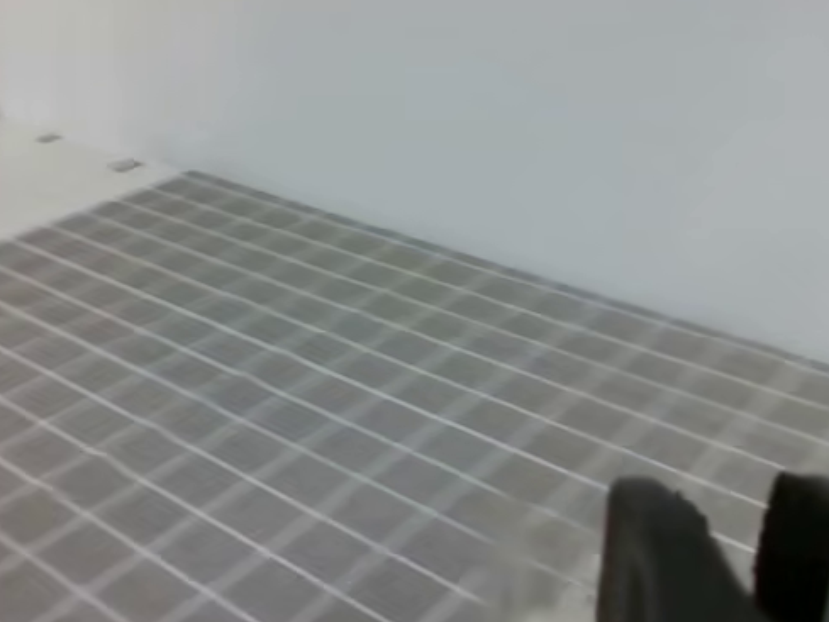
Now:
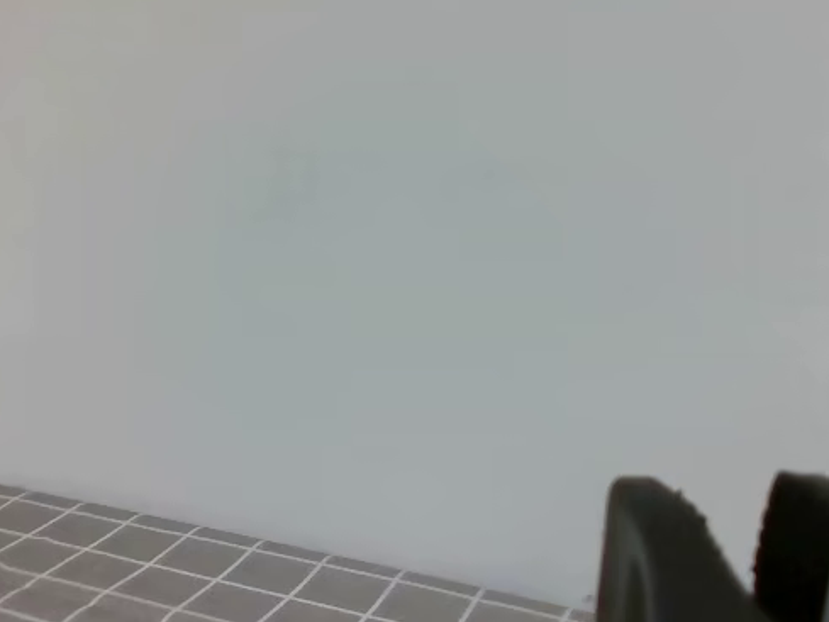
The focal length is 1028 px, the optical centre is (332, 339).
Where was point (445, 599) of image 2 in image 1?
[769, 363]
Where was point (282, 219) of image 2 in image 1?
[671, 22]
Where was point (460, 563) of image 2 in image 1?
[785, 335]
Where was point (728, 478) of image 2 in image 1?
out of view
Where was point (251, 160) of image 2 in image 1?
out of view
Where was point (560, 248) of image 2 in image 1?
out of view
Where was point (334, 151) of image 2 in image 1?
out of view
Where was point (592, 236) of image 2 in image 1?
out of view
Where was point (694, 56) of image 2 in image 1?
out of view
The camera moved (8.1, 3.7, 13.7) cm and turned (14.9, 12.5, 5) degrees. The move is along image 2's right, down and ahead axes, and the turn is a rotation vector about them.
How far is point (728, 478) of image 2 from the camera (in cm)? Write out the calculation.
Same point in image 1: out of view, so can't triangulate
Depth by eye ≈ 50.7 cm
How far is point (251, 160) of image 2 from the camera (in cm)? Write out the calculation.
Same point in image 1: out of view, so can't triangulate
Depth by eye ≈ 58.2 cm
